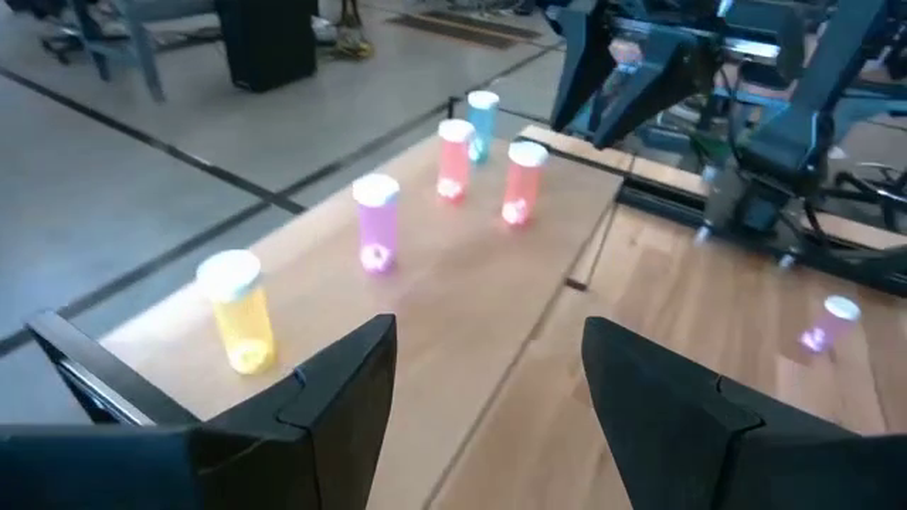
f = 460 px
Does moving the white cap at 228,275 a short way to the right in the image take it farther from the pink bottle at 527,153?
no
If a zoomed-in crop is centered on the pink bottle at 527,153 and I want it on the white cap at 228,275 instead, which way do I slide the crop, right or left?
left
